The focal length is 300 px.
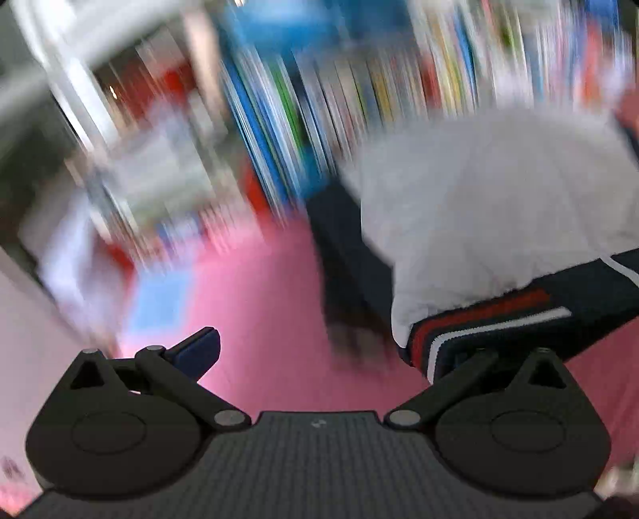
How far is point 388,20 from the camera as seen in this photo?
1.272 ft

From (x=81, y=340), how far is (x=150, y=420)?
1.601ft

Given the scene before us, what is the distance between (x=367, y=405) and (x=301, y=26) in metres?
0.552

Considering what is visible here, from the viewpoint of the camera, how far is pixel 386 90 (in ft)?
1.538

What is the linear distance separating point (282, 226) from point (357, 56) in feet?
1.149

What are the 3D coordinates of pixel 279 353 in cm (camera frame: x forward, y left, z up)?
(40.0, 5.6, -13.0)

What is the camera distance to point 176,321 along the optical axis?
1.628 ft

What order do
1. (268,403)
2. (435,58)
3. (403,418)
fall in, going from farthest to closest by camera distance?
(435,58) > (268,403) > (403,418)

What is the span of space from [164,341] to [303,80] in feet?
1.682

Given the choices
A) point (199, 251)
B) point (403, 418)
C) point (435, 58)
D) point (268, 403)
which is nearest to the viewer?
point (403, 418)

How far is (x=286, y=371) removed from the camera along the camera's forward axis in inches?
14.96

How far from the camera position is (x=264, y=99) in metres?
0.425

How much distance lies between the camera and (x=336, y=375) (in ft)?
1.167

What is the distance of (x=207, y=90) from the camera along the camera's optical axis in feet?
1.315

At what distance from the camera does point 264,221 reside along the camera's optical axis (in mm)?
567

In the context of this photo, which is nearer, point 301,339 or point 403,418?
point 403,418

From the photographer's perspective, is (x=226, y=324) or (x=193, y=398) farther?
(x=226, y=324)

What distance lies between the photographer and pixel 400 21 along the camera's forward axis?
392 millimetres

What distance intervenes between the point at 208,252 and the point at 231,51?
0.391 meters

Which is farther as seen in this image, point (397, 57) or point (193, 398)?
point (397, 57)

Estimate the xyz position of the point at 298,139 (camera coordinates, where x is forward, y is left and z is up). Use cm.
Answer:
(48.5, 3.6, 20.8)

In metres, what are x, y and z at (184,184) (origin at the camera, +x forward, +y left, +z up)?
(0.441, 0.220, 0.124)

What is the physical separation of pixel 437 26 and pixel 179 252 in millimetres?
694
